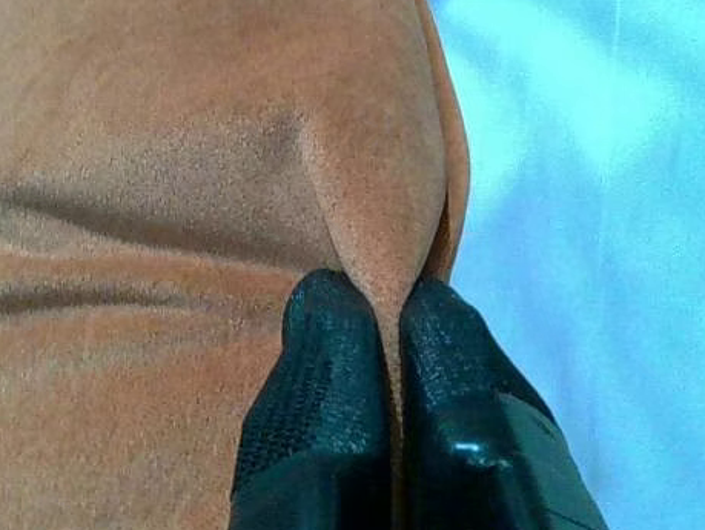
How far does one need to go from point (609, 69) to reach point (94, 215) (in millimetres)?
520

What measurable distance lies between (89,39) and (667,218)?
379mm

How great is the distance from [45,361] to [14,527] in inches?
1.20

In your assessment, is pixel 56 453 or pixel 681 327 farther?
pixel 681 327

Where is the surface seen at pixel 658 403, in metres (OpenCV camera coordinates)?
(0.156, 0.071, 0.321)

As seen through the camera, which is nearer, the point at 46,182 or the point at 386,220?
the point at 386,220

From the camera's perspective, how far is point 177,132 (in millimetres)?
108

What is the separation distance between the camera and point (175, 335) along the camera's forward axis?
11.2 centimetres

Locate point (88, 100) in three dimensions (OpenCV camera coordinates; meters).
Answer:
(-0.053, -0.033, 0.123)

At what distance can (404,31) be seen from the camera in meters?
0.107

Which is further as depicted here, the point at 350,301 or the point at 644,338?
the point at 644,338

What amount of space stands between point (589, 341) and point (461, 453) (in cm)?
32.6

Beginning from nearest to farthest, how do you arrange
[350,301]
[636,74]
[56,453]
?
[350,301]
[56,453]
[636,74]

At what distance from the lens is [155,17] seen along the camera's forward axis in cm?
12.2

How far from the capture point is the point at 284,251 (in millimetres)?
108

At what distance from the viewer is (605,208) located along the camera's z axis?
430 millimetres

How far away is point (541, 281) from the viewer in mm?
402

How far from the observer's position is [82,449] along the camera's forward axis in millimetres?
103

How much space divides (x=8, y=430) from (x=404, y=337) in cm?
8.8

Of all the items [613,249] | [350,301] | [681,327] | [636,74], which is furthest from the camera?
[636,74]

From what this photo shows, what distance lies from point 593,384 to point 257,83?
0.954ft

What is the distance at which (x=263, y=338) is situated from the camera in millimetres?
107

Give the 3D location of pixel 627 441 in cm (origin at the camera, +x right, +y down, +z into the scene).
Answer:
(13.5, 8.7, 31.0)
